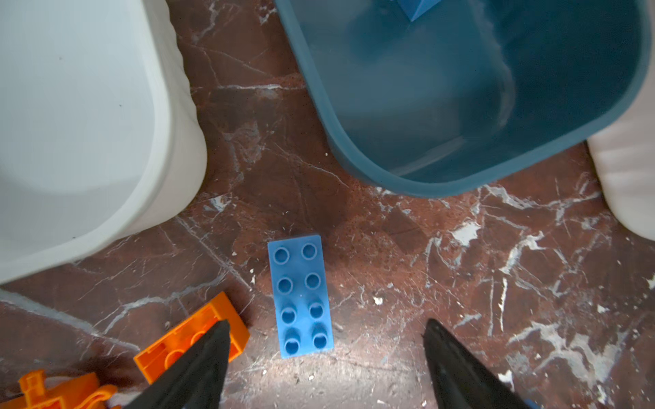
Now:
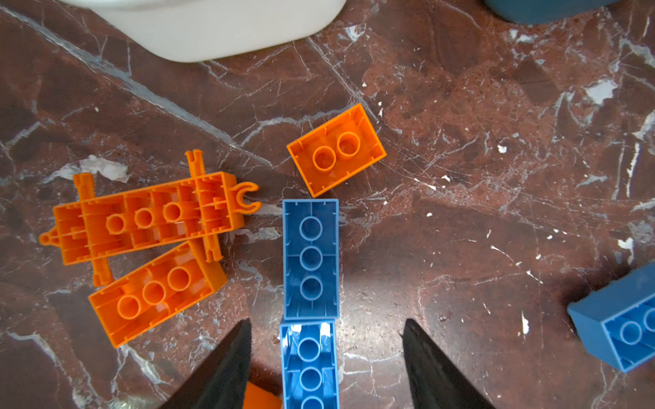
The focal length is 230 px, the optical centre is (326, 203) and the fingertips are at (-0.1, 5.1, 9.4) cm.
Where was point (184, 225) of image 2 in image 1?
out of view
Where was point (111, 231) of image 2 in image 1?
out of view
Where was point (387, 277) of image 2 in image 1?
out of view
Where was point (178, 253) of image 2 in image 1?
out of view
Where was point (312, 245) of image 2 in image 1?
out of view
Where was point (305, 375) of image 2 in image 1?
out of view
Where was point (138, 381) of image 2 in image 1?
out of view
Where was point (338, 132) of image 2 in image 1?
[190, 333]
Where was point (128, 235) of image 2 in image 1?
out of view
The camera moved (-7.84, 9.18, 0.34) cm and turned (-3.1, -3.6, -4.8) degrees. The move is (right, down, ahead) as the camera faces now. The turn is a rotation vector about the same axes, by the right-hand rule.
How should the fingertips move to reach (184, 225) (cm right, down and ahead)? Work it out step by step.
Same point in image 1: out of view, so can't triangulate
Estimated depth: about 13.4 cm
Right of the camera = (x - centre x) * depth / focal length = (184 - 326) * 13.4 / 230 = -8.3 cm
Down from the camera = (y - centre y) * depth / focal length = (225 - 203) * 13.4 / 230 = 1.3 cm
Offset = (right, down, depth) - fingertips = (-8.3, 1.3, 13.4) - (-0.1, 5.1, 9.4) = (-8.2, -3.8, 4.0) cm
Between the fingers? no
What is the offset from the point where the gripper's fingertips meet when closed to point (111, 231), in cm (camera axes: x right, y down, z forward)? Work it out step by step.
Same point in image 1: out of view, so can't triangulate
Estimated depth: about 12.7 cm
Right of the camera = (x - centre x) * depth / focal length = (111 - 326) * 12.7 / 230 = -11.9 cm
Down from the camera = (y - centre y) * depth / focal length = (231 - 203) * 12.7 / 230 = 1.5 cm
Offset = (right, down, depth) - fingertips = (-11.9, 1.5, 12.7) - (-0.1, 5.1, 9.4) = (-11.8, -3.6, 3.3) cm
Between the fingers? no
